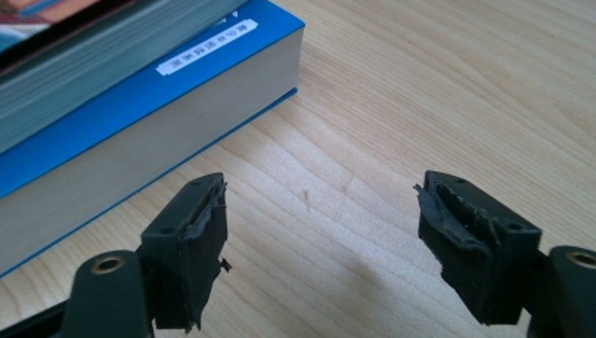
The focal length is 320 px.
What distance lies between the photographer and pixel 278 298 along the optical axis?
0.378ft

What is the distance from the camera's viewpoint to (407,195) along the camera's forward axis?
141 mm

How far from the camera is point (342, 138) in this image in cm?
15.4

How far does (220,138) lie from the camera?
0.15 m

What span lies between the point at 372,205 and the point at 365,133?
0.125 feet

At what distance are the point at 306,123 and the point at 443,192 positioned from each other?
84mm

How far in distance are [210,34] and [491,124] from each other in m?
0.14

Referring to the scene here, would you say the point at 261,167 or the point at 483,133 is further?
the point at 483,133

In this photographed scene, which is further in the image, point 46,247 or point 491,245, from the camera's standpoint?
point 46,247

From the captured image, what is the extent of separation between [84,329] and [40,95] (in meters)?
0.08

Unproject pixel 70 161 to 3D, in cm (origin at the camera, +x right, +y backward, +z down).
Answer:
(-7.1, -9.9, -0.2)

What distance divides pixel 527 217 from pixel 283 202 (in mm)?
107

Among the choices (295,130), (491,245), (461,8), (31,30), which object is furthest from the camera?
(461,8)

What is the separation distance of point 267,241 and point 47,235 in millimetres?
78

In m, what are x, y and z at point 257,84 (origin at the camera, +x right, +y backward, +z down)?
(-0.018, -0.140, -0.037)

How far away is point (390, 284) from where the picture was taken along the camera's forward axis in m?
0.12

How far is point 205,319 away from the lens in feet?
0.36

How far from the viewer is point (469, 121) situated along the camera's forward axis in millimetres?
165

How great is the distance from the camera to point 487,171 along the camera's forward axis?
0.15m

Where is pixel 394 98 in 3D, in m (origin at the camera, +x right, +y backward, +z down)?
(0.051, -0.170, -0.037)

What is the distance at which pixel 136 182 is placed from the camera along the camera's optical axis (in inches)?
4.96

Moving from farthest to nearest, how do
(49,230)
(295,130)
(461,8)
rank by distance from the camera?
(461,8) > (295,130) > (49,230)
